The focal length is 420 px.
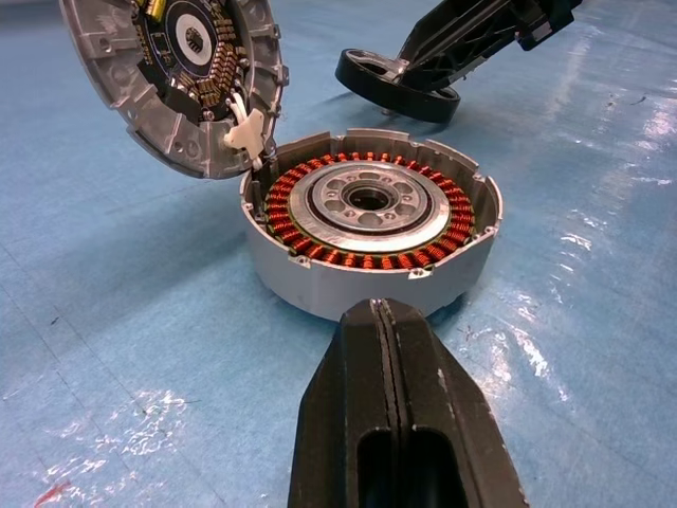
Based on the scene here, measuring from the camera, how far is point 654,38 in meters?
0.47

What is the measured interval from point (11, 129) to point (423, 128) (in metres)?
0.25

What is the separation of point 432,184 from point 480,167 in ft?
0.28

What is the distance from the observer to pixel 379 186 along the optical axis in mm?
163

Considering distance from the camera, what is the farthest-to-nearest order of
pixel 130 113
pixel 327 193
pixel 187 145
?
pixel 327 193 > pixel 187 145 > pixel 130 113

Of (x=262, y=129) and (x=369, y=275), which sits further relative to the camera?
(x=262, y=129)

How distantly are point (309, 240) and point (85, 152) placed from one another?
0.535 feet

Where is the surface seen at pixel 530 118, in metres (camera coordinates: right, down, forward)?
(0.134, -0.099, 0.289)

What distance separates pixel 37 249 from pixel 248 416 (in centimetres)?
11.8

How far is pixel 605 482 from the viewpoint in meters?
0.12

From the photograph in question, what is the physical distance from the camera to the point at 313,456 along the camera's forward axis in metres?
0.06

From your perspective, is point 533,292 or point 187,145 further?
point 533,292

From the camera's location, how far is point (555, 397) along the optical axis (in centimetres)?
13.2

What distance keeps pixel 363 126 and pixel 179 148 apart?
0.16 metres

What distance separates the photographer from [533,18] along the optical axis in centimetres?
22.2

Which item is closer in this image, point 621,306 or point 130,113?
point 130,113

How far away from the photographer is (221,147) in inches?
5.74

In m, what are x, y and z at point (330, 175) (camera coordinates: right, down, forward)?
(-0.003, -0.034, 0.167)

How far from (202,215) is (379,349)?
13.8 cm

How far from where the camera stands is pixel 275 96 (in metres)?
0.17

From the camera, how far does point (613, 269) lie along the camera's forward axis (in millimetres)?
177

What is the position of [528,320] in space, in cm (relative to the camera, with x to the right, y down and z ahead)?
(7.0, 2.3, 15.4)

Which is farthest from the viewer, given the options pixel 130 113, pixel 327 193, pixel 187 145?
pixel 327 193
